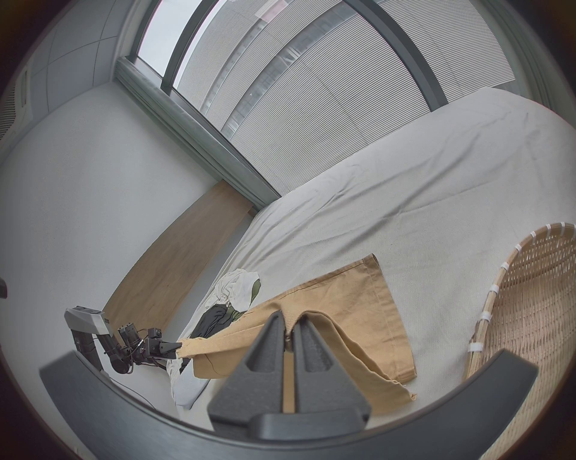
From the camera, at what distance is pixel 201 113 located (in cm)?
108.4

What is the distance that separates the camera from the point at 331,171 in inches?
34.51

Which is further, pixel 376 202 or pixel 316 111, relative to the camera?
pixel 316 111

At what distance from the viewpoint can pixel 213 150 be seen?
111.8 centimetres

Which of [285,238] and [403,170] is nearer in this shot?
[403,170]

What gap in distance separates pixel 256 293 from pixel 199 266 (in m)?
0.68

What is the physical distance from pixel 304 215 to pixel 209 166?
1.08 m

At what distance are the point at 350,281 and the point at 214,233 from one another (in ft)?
3.62

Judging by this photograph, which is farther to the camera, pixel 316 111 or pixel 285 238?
pixel 316 111

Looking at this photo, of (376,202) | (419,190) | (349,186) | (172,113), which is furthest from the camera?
(172,113)

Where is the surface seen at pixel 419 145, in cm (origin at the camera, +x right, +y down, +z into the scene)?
(47.6, -31.0, 41.3)

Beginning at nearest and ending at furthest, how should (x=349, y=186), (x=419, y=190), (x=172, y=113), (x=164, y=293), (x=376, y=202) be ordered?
1. (x=419, y=190)
2. (x=376, y=202)
3. (x=349, y=186)
4. (x=164, y=293)
5. (x=172, y=113)

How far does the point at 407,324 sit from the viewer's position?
0.17 meters

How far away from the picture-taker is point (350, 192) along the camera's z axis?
54.3 cm

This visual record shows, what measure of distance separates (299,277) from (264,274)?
0.646 ft

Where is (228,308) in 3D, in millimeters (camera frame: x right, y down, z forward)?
(-234, 305, 547)

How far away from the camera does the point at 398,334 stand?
6.47 inches

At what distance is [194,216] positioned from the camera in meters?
1.08

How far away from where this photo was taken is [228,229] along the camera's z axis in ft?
4.01

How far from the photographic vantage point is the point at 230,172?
1.24 metres

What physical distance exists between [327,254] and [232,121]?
128.8 cm

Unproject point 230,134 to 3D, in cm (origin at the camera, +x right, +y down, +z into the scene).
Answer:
(-49.6, -82.5, 116.2)

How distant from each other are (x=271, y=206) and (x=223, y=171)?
537 millimetres
